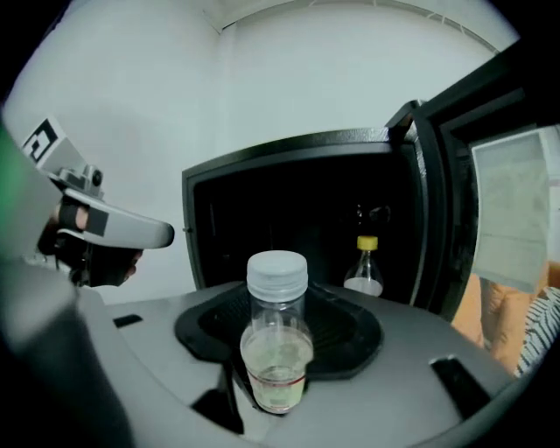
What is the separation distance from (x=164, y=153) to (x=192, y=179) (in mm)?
454

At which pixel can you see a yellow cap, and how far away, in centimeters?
(367, 242), 16.2 centimeters

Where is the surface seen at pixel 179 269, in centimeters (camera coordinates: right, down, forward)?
(-43.9, 22.3, 48.0)

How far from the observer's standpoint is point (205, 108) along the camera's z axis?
556 mm

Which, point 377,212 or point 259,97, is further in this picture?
point 259,97

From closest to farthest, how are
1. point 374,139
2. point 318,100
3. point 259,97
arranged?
point 374,139
point 318,100
point 259,97

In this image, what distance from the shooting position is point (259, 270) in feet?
0.257

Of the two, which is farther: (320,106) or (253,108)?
(253,108)

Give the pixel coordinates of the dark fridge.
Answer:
[297, 220]

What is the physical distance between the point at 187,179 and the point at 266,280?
0.237 metres

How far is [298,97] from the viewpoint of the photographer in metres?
0.457

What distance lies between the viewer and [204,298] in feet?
0.209

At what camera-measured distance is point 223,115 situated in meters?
0.541

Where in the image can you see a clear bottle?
(277, 351)

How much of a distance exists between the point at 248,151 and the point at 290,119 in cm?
46.0

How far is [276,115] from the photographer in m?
0.491

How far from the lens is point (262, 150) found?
16.3 centimetres

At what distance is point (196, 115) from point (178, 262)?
773 mm

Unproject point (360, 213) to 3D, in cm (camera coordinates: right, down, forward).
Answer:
(12.4, -1.0, 18.2)

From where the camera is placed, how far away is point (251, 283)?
8.1 centimetres
